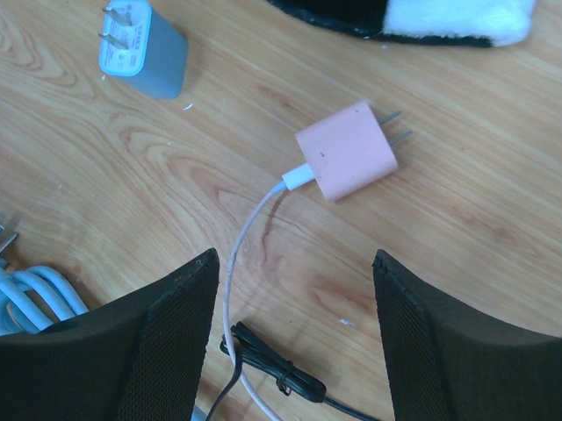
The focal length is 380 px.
Question: Robot self-check: advance 7 cm in gripper direction; still short of the plug at <142, 44>? Reply YES or NO.
Answer: YES.

Question: How far to the side of the end effector does the plug at <142, 44> lie?
Answer: Left 8.3 cm.

